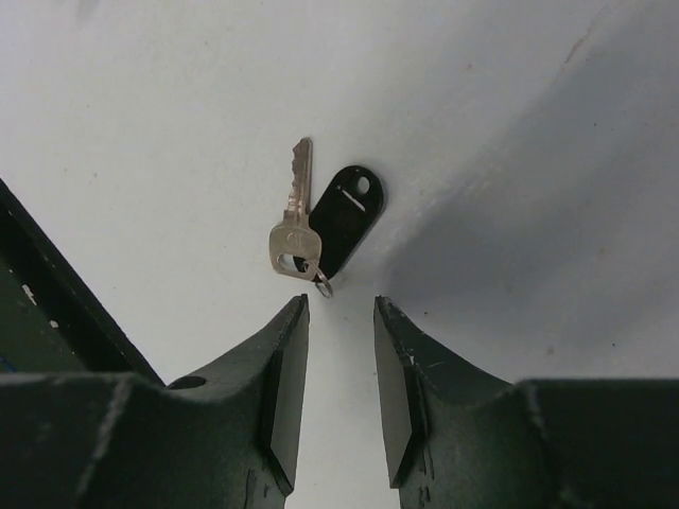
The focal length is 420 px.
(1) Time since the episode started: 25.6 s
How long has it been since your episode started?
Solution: 25.6 seconds
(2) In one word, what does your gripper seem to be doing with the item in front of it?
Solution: Grasping
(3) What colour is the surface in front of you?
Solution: Pale grey or white
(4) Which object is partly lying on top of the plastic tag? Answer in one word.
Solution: Key
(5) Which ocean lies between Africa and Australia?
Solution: The Indian Ocean lies between Africa and Australia.
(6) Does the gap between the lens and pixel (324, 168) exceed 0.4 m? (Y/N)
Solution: N
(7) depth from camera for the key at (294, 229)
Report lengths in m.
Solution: 0.161 m
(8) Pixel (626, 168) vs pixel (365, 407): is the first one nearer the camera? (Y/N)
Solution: Y
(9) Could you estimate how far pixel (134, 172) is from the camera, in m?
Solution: 0.196 m
